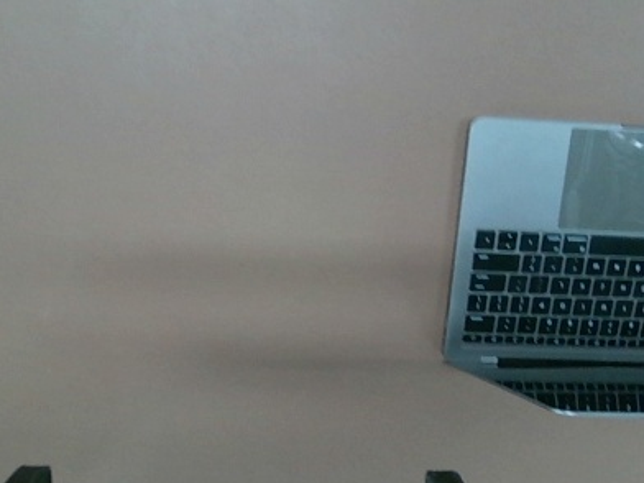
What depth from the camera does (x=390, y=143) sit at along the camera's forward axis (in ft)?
1.702

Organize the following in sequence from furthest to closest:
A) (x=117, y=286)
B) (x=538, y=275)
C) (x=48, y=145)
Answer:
(x=538, y=275)
(x=117, y=286)
(x=48, y=145)

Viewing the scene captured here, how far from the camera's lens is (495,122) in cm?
52.2

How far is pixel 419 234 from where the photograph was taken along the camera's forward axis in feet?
1.767

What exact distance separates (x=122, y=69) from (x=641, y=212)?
17.41 inches

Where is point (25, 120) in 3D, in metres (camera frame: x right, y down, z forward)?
(-0.229, -0.093, 0.476)

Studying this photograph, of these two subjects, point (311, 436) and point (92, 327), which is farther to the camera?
point (311, 436)

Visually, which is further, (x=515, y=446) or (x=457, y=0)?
(x=515, y=446)

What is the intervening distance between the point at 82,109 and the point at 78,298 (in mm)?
154

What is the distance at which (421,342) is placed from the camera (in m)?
0.560

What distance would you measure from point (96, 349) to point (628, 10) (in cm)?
51.2

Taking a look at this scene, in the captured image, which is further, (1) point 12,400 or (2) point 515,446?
(2) point 515,446

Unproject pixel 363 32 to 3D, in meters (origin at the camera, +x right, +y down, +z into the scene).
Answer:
(0.032, -0.162, 0.495)

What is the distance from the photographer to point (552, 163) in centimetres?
53.4

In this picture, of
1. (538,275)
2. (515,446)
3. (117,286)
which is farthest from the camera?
(515,446)

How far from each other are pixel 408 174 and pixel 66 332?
312mm

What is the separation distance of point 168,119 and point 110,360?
8.22 inches

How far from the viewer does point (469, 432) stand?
585 millimetres

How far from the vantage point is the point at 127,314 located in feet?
1.710

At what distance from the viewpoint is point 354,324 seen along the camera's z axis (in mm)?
549

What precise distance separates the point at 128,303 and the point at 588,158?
39.8cm

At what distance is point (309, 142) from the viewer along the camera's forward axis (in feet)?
1.670

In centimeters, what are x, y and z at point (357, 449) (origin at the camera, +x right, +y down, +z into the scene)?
(3.1, 18.7, 57.5)
